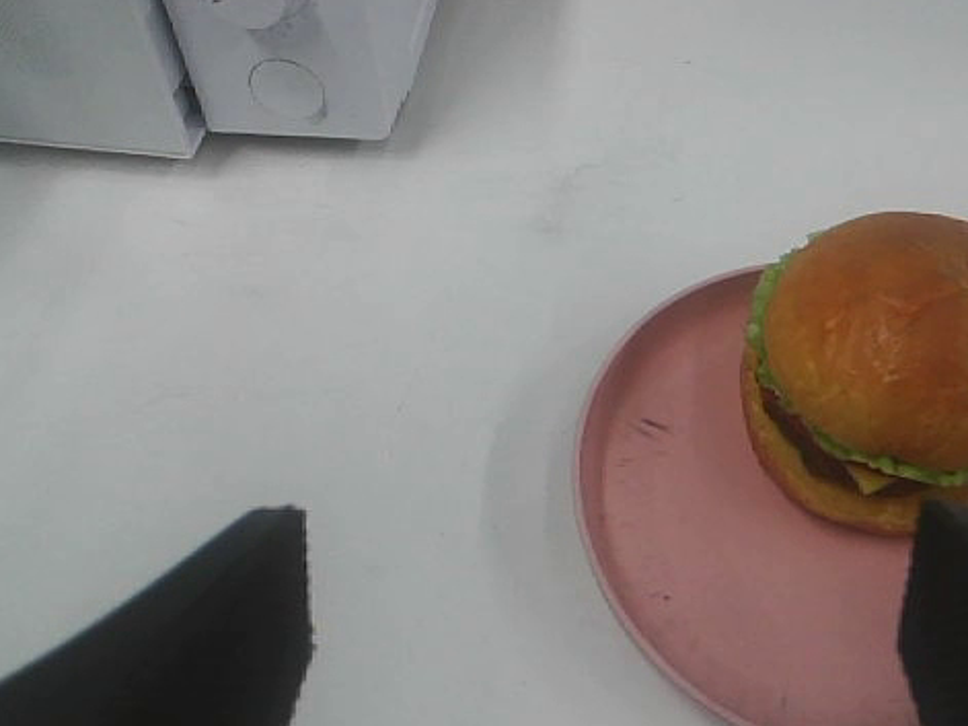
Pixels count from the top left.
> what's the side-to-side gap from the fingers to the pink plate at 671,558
Right 2.7cm
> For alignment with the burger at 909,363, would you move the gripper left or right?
Right
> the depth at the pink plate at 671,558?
37.6cm
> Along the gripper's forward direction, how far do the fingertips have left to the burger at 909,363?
18.3cm
